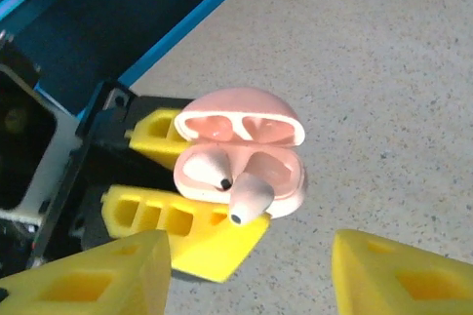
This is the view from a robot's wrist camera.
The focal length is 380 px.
How far do I shift left or right to line up with the case lid in cm?
left: 0.5
gap between jaw tips and the pale earbud at pixel 253,195 in cm? Digits only.
3.1
Homework: in the wrist camera image, how far above or below the gripper axis is the case lid in cm?
up: 1.1
